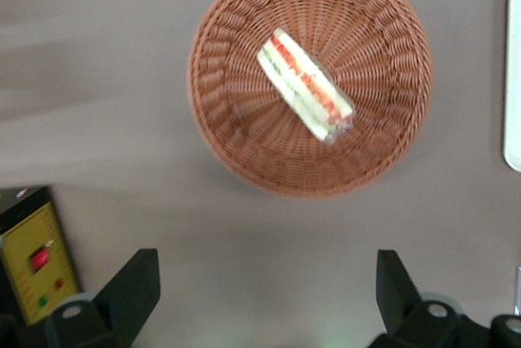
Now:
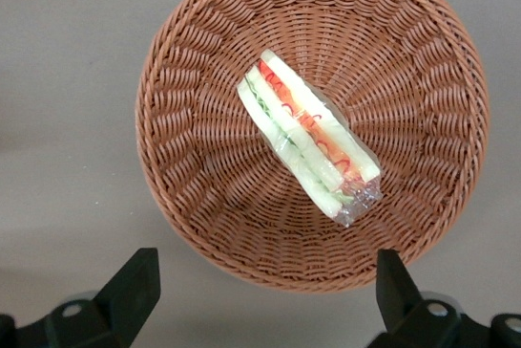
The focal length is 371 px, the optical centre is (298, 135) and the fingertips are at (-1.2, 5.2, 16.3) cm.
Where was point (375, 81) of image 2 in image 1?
[355, 50]
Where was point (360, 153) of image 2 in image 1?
[340, 98]
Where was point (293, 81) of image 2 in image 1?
[296, 51]
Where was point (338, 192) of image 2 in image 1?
[326, 123]
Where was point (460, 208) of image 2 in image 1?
[412, 139]
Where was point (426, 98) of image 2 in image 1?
[391, 62]
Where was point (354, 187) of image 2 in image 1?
[336, 120]
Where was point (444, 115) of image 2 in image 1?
[403, 74]
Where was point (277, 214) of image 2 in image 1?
[285, 145]
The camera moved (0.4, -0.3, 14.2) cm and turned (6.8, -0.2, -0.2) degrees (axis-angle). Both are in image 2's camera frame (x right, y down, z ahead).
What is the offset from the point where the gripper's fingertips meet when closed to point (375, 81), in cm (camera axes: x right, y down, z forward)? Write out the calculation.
In image 1: (355, 50)
Lens distortion: small
Corrected for the turn = (355, 50) rotated by (-6.8, 0.2, 0.2) degrees = (355, 95)
Shift in x = 355 - 375 = -20 px
Pixels from centre = 355 - 298 = 57 px
Depth = (focal length · move right - pixels from centre · move ahead) / shift = (371 · 0.4 - 57 · 14.2) / (-20) = (148.4 - 809.4) / (-20) = -661 / (-20) = 33.0 cm
Right of the camera = (x - centre x) · depth / focal length = (375 - 298) · 33.0 / 371 = 6.8 cm
Down from the camera = (y - centre y) · depth / focal length = (81 - 135) · 33.0 / 371 = -4.8 cm
Offset = (right, down, depth) - fingertips = (6.8, -4.8, 33.0) - (-1.2, 5.2, 16.3) = (8.0, -10.0, 16.7) cm
Between the fingers? no
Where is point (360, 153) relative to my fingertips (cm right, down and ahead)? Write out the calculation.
In image 1: (340, 98)
Lens distortion: small
Corrected for the turn = (340, 98) rotated by (-6.8, 0.2, 0.2) degrees = (341, 142)
Shift in x = 341 - 360 = -19 px
Pixels from centre = 341 - 298 = 43 px
Depth = (focal length · move right - pixels from centre · move ahead) / shift = (371 · 0.4 - 43 · 14.2) / (-19) = (148.4 - 610.6) / (-19) = -462.2 / (-19) = 24.3 cm
Right of the camera = (x - centre x) · depth / focal length = (360 - 298) · 24.3 / 371 = 4.1 cm
Down from the camera = (y - centre y) · depth / focal length = (153 - 135) · 24.3 / 371 = 1.2 cm
Offset = (right, down, depth) - fingertips = (4.1, 1.2, 24.3) - (-1.2, 5.2, 16.3) = (5.3, -4.0, 8.0) cm
Between the fingers? no
